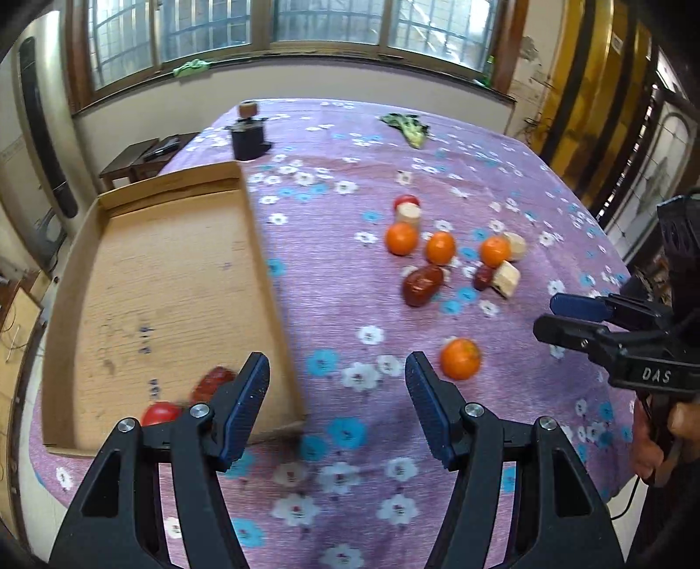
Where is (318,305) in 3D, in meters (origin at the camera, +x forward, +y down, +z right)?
(0.224, 0.015, -0.015)

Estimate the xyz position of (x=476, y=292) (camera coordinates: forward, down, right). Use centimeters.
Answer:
(24.5, 0.5, 13.9)

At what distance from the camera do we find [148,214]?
0.269m

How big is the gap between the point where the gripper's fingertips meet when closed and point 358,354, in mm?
73

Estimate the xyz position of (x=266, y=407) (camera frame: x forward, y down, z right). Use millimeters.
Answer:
(167, 82, -48)

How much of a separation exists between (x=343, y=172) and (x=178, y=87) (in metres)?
1.393

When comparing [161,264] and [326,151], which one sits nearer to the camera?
[161,264]

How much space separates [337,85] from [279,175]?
3.644 feet

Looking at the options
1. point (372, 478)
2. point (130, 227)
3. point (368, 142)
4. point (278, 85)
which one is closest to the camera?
point (372, 478)

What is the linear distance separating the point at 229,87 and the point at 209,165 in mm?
1212

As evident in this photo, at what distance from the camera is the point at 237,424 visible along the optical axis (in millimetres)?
75

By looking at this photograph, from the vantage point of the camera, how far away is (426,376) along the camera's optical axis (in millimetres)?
96

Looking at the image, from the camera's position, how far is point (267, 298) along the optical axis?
204 mm

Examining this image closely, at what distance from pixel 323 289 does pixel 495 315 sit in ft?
0.551

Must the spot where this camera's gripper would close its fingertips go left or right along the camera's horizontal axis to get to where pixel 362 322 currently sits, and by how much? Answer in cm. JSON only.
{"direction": "right", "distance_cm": 2.1}

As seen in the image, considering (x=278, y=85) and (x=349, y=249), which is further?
(x=278, y=85)

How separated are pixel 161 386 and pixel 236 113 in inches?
25.36

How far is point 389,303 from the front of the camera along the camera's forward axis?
0.231 meters

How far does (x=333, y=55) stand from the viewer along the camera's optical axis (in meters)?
0.940

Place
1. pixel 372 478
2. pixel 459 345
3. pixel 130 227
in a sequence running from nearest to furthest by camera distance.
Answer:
pixel 372 478 < pixel 459 345 < pixel 130 227

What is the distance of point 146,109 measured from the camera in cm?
101.0

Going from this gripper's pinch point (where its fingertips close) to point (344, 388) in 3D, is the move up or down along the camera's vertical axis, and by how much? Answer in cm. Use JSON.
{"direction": "down", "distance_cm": 3.7}

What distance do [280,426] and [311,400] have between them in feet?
0.094

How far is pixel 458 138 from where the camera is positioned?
537mm

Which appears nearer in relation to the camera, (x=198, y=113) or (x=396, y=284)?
(x=396, y=284)

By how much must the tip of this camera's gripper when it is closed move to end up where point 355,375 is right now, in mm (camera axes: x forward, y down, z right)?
(58, 29, 14)

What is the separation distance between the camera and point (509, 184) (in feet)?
1.382
